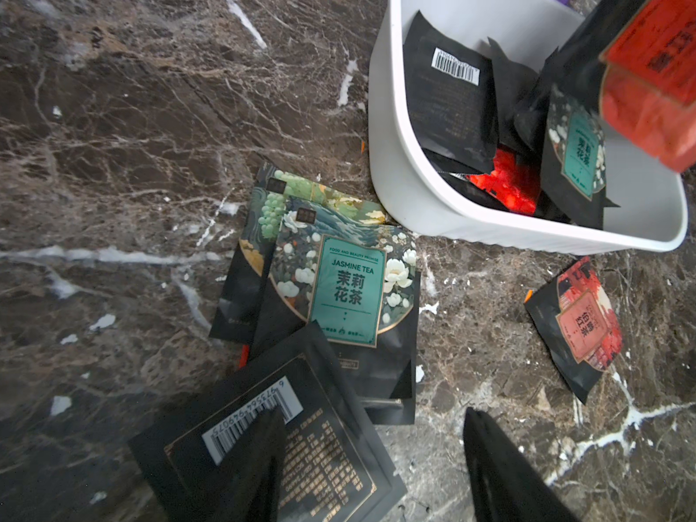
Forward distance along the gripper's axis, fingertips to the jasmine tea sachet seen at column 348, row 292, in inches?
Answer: 2.6 in
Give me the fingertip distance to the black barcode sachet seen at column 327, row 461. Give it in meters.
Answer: 0.055 m
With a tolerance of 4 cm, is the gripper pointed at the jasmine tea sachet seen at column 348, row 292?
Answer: yes
